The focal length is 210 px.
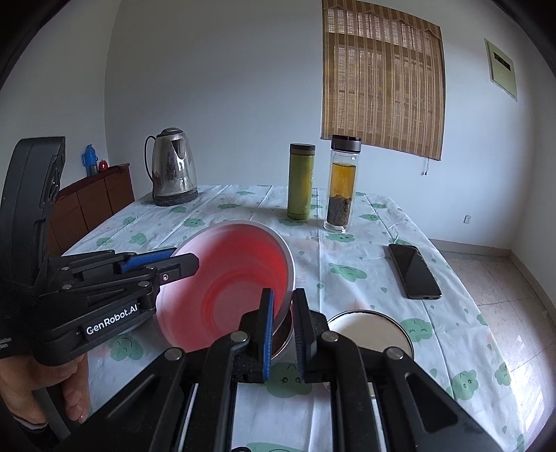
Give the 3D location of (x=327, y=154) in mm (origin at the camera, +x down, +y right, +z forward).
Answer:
(-715, 400, 1671)

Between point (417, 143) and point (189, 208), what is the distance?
1898 millimetres

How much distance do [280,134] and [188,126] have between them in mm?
885

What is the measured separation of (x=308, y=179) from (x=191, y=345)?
435 mm

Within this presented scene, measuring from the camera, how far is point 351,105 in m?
1.47

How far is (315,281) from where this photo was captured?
1.090ft

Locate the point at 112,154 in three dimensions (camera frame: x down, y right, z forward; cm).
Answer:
(-106.2, -208.6, 189.1)

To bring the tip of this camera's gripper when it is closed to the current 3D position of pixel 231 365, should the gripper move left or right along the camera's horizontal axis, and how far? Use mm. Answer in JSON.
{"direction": "left", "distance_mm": 18}

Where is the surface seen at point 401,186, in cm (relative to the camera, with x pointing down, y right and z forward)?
(-48.7, 111.1, 168.6)

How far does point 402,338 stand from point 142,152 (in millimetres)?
2575

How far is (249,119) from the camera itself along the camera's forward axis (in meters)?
1.60

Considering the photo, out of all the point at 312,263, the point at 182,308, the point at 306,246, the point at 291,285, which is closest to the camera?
the point at 291,285

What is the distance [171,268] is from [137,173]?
8.372 feet

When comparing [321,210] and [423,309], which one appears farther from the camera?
[321,210]

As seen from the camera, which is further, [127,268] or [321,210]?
[321,210]

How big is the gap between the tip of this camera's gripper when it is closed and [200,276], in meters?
0.09

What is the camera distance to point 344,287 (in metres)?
0.31

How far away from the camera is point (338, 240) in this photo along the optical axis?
0.45 meters

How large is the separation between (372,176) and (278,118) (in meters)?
0.95

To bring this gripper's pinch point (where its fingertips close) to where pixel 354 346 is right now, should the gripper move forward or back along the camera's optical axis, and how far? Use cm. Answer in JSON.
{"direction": "back", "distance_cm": 5.9}

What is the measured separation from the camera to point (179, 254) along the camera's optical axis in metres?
0.17

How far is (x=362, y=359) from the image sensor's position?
6.9cm

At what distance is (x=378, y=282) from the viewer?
0.33 metres

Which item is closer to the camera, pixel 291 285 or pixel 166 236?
pixel 291 285

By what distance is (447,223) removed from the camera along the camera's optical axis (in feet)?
5.69

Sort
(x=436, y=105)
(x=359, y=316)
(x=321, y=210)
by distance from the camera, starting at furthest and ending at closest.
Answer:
(x=436, y=105) → (x=321, y=210) → (x=359, y=316)

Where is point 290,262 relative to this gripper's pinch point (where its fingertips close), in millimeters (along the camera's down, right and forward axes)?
(-21, 6, 10)
